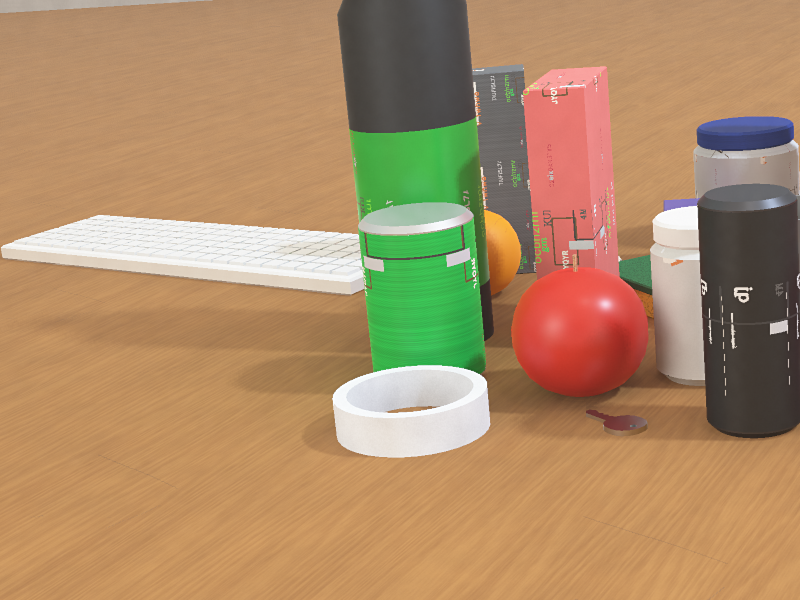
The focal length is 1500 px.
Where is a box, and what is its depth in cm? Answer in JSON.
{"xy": [571, 170], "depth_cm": 98.2}
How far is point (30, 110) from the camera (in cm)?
258.5
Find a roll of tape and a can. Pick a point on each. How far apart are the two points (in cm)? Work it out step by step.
Roll of tape: pixel (411, 426), depth ≈ 85.0 cm
Can: pixel (422, 287), depth ≈ 93.4 cm
Gap across the image ≈ 8.0 cm
Depth gap = 93.4 − 85.0 = 8.4 cm
Distance = √(gap across the image² + depth gap²) = √(8.0² + 8.4²) = 11.6 cm
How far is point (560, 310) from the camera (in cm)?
88.7
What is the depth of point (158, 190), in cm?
173.6
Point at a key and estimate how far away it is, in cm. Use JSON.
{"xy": [619, 423], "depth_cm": 86.4}
